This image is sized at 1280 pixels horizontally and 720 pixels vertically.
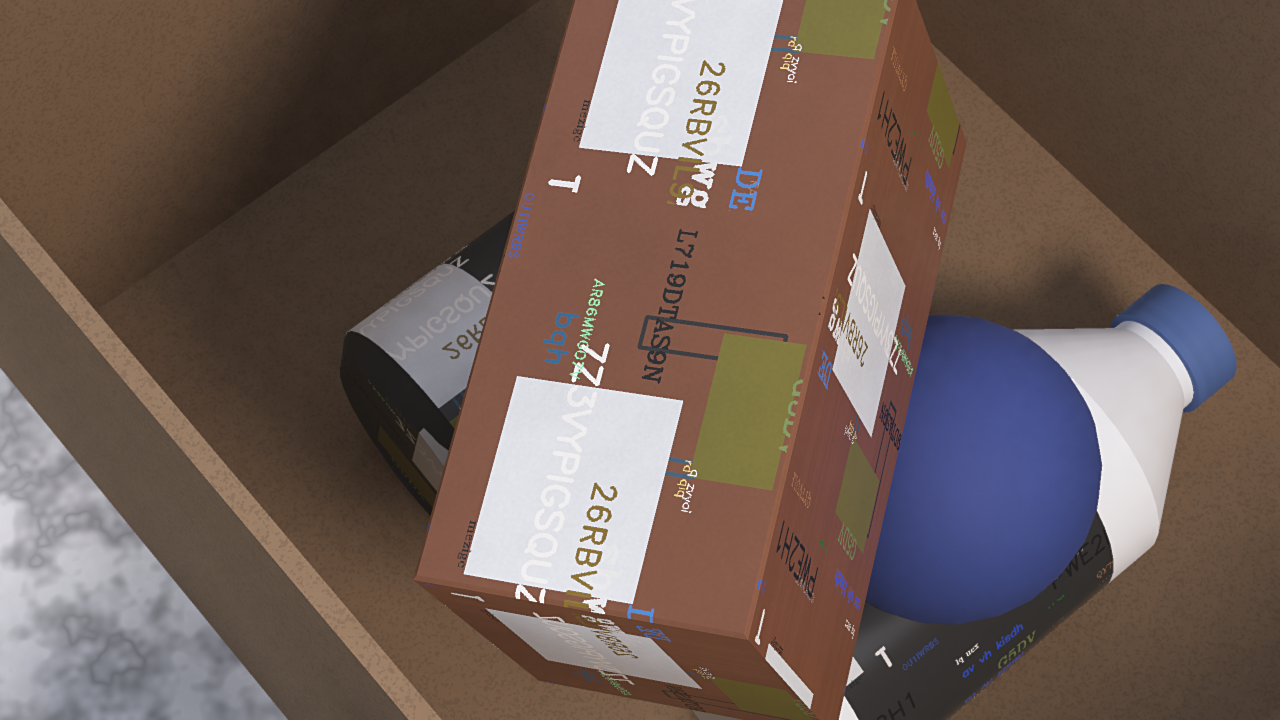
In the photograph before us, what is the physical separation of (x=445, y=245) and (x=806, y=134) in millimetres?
242

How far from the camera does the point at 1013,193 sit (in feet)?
2.303

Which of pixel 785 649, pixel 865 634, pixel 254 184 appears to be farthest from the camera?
pixel 254 184

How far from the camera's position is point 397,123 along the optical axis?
0.715 m

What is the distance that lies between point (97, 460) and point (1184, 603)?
0.271m

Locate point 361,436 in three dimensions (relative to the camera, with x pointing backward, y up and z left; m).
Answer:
(-0.672, -0.020, 0.072)

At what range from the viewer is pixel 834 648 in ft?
1.630

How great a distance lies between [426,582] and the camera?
46.0 centimetres

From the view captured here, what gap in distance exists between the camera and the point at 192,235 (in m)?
0.696

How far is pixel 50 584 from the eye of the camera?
65.8cm

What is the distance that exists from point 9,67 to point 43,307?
87 mm

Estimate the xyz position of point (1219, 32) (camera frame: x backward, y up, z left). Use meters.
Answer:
(-0.603, 0.076, -0.135)

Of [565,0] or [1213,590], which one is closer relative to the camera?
[1213,590]

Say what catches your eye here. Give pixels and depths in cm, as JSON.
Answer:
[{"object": "ball", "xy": [984, 478], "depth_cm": 52.3}]

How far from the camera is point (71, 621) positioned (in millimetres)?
654

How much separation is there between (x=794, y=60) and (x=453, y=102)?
0.255m

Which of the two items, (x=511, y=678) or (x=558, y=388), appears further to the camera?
(x=511, y=678)

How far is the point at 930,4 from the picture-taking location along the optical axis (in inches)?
27.96
